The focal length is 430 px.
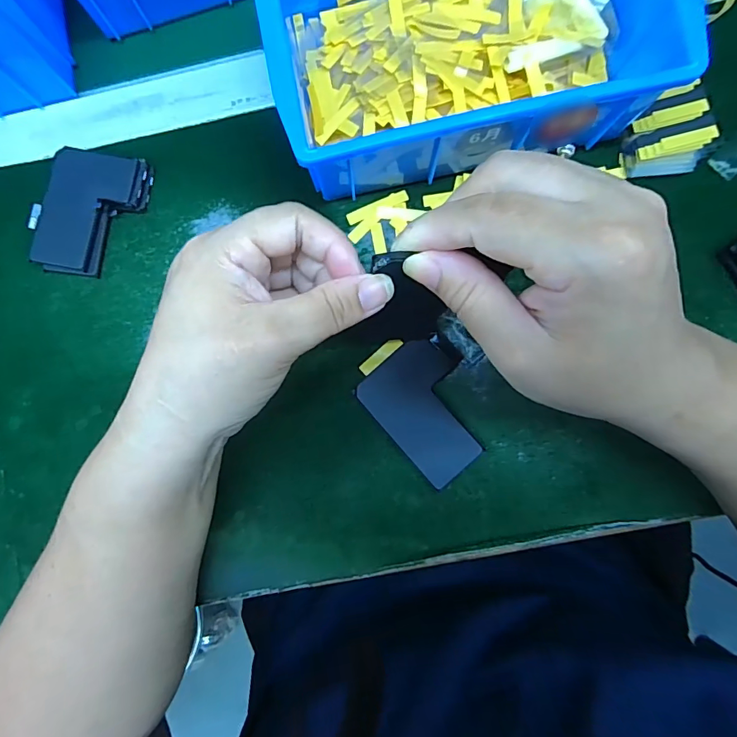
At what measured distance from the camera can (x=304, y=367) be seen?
260 millimetres

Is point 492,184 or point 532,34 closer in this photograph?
point 492,184

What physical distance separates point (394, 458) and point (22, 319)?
0.25 m

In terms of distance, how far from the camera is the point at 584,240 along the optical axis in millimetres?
125

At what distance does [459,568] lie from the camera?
0.31 meters

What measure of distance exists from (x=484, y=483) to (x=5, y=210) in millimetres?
346

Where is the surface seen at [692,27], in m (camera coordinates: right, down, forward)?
(0.148, -0.157, 0.204)

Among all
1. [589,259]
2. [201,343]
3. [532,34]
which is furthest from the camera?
[532,34]

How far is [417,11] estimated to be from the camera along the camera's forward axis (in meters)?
0.25

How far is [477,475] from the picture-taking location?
25.3 centimetres

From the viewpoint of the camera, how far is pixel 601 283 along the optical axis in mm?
126

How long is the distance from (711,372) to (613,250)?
7.0 cm

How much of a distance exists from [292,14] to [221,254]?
0.21 meters

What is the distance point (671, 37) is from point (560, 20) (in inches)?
2.54

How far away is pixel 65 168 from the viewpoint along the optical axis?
26.0 cm

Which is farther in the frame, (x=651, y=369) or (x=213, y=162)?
(x=213, y=162)

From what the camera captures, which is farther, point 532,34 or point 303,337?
point 532,34

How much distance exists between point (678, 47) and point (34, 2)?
0.36 meters

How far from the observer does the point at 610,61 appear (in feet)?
0.83

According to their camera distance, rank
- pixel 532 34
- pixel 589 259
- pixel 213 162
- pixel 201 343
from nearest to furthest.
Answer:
pixel 589 259, pixel 201 343, pixel 532 34, pixel 213 162

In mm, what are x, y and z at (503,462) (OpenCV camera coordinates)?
(76, 54, 254)

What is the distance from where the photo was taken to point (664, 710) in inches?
7.80

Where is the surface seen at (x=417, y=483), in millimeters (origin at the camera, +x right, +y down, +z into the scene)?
(27, 67, 253)
